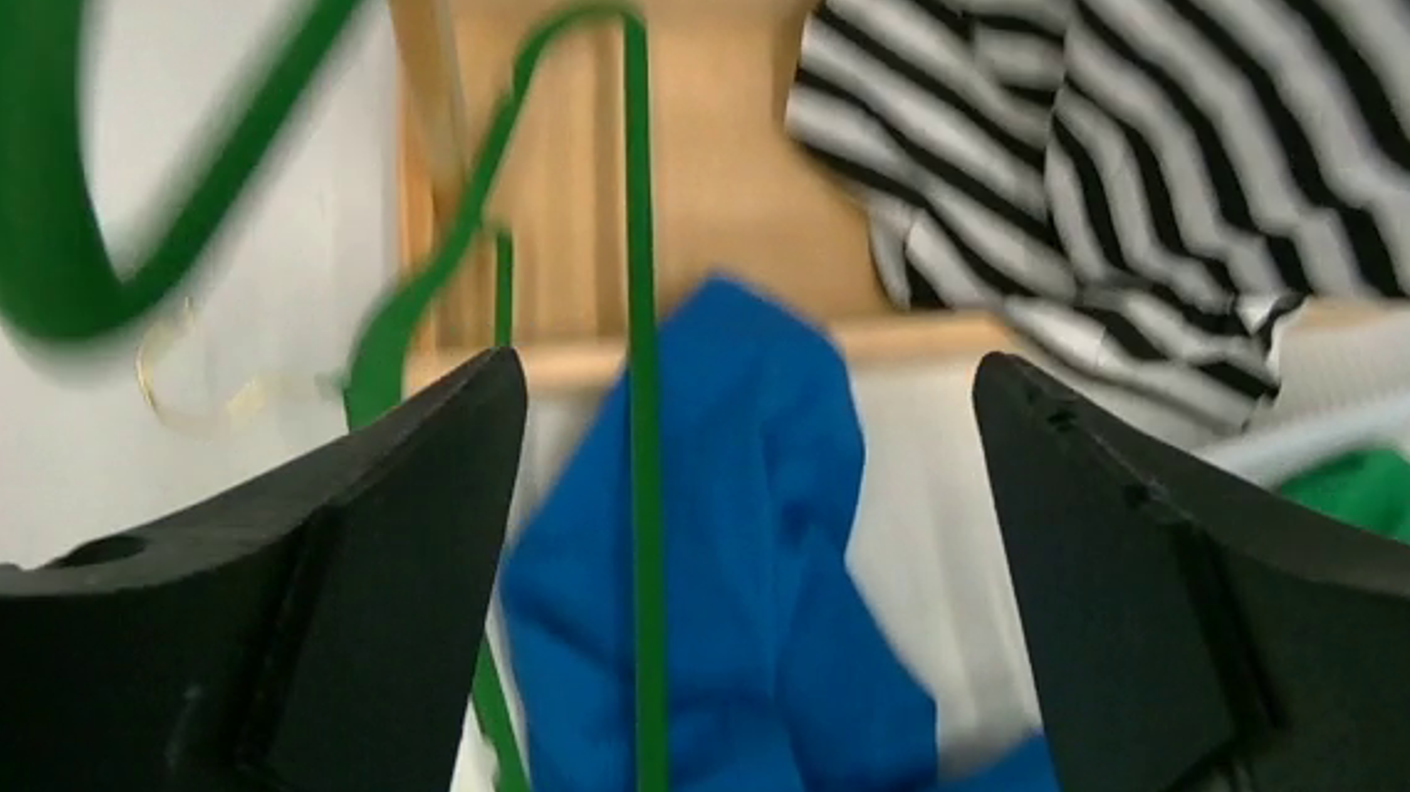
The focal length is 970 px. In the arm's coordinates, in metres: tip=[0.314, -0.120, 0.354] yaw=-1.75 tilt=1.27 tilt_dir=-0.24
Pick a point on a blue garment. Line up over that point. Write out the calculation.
Blue garment: at (802, 731)
Where the gripper would land: (609, 564)
Gap right in the picture ≈ 0.094 m
Gap up in the picture ≈ -0.069 m
Picture right, in the arm's axes = (cos(yaw), sin(yaw)) = (cos(-1.75), sin(-1.75)) = (-0.178, -0.984)
Picture up, in the arm's axes = (-sin(yaw), cos(yaw)) = (0.984, -0.178)
Move = gap right × picture right + gap up × picture up = 0.094 × (-0.178, -0.984) + (-0.069) × (0.984, -0.178) = (-0.085, -0.080) m
Target = tip + move = (0.314, -0.120) + (-0.085, -0.080) = (0.229, -0.200) m
Length of the move = √((-0.085)² + (-0.080)²) = 0.117 m
Lined up to begin with (within 0.02 m)? 0.117 ≥ 0.02, so no
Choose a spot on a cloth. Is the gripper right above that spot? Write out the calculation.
Cloth: at (1181, 38)
Where the gripper would land: (609, 564)
Gap right in the picture ≈ 0.222 m
Gap up in the picture ≈ 0.215 m
Picture right, in the arm's axes = (cos(yaw), sin(yaw)) = (cos(-1.75), sin(-1.75)) = (-0.178, -0.984)
Picture up, in the arm's axes = (-sin(yaw), cos(yaw)) = (0.984, -0.178)
Move = gap right × picture right + gap up × picture up = 0.222 × (-0.178, -0.984) + 0.215 × (0.984, -0.178) = (0.172, -0.257) m
Target = tip + move = (0.314, -0.120) + (0.172, -0.257) = (0.486, -0.377) m
Length of the move = √(0.172² + (-0.257)²) = 0.309 m
Lined up (within 0.02 m)? 0.309 ≥ 0.02, so no
